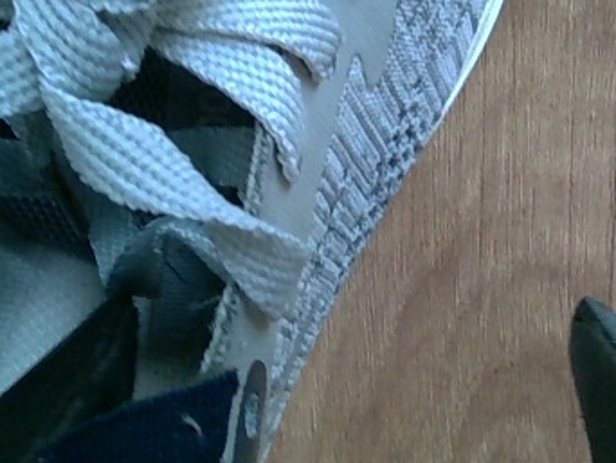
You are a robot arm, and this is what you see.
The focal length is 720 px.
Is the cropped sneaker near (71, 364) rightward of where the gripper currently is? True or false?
False
